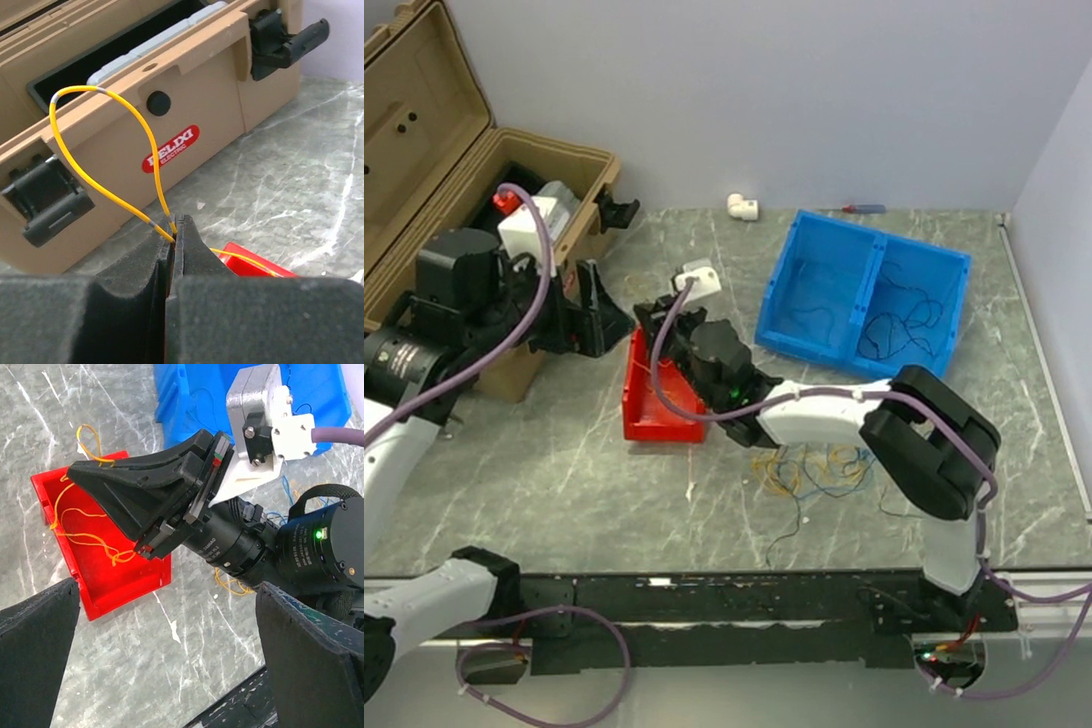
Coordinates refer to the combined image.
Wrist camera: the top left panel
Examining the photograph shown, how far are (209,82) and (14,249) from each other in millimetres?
249

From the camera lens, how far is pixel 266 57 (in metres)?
0.311

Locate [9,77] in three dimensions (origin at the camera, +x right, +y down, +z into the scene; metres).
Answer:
(-0.216, -0.130, 0.414)

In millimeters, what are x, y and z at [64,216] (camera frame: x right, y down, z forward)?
(-82, 24, 231)

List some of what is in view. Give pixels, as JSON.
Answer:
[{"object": "yellow cable", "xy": [77, 88]}]

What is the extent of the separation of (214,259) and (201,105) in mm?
281

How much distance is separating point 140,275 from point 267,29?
0.306 metres

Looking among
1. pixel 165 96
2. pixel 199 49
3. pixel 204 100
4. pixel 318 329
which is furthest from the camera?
pixel 204 100

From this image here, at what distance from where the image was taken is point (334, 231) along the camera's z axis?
32.2cm

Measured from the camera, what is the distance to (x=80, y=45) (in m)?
0.440

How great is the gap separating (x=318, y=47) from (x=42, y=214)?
1.402 ft

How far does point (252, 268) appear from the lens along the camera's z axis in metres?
0.241

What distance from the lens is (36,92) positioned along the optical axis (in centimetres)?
42.3

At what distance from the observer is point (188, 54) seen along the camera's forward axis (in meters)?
0.281

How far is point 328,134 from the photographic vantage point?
404 mm

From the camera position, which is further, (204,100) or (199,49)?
(204,100)

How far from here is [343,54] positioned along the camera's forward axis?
1.457 ft

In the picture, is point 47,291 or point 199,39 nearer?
point 47,291
